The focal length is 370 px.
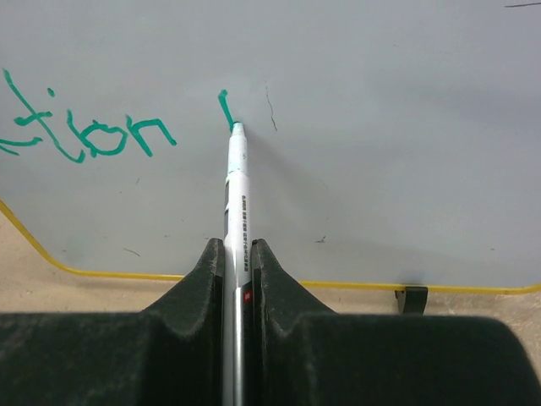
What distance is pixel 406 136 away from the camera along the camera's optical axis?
0.536 ft

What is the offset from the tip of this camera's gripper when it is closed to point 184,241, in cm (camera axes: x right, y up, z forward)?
(-4.3, 0.3, 8.8)

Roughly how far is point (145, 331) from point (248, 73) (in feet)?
0.440

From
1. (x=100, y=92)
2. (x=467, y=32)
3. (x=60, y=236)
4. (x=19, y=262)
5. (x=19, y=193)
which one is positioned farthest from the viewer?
(x=19, y=262)

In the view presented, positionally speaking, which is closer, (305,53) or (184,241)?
(305,53)

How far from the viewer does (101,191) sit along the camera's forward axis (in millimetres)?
211

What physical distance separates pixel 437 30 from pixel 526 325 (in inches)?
8.16

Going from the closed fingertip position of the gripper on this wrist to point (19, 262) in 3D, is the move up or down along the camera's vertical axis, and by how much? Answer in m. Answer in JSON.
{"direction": "down", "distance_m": 0.026}

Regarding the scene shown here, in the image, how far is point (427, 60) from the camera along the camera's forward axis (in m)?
0.139

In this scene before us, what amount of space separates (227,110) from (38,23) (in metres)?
0.084

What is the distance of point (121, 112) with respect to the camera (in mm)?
170

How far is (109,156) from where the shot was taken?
0.190m

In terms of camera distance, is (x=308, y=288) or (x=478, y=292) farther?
(x=308, y=288)

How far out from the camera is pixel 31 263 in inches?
12.33

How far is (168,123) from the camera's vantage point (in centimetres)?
17.1

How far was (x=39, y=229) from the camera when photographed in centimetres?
24.5

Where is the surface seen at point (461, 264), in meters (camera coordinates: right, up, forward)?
(0.111, -0.036, 0.221)

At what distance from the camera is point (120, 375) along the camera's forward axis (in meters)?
0.029

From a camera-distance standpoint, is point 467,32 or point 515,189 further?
point 515,189

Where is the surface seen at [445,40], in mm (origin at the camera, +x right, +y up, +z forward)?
(62, 57, 134)

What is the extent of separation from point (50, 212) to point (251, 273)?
0.603ft

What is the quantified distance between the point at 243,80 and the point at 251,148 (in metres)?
0.034

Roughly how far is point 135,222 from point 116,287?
0.097 metres

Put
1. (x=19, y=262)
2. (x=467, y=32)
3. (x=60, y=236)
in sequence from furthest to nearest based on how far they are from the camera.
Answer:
(x=19, y=262)
(x=60, y=236)
(x=467, y=32)

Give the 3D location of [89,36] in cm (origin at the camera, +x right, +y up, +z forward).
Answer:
(-7.4, 6.8, 14.5)

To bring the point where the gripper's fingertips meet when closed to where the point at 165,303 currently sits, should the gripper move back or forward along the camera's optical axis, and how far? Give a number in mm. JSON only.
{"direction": "back", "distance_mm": 64}

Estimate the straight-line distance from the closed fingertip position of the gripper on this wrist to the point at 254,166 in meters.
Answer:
0.060
